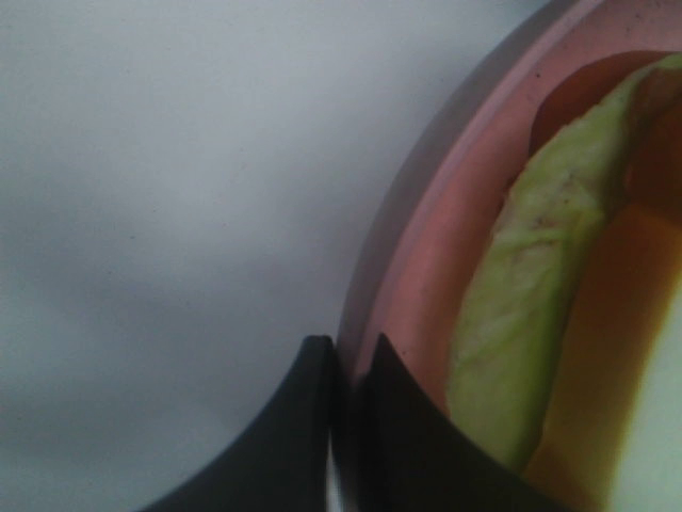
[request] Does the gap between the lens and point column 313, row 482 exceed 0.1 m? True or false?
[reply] false
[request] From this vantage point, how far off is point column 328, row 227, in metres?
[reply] 0.224 m
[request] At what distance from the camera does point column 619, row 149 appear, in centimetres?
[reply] 10.7 cm
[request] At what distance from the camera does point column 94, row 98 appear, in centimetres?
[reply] 17.7 cm
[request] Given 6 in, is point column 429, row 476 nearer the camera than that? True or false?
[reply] true
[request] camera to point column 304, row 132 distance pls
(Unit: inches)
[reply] 8.2 in
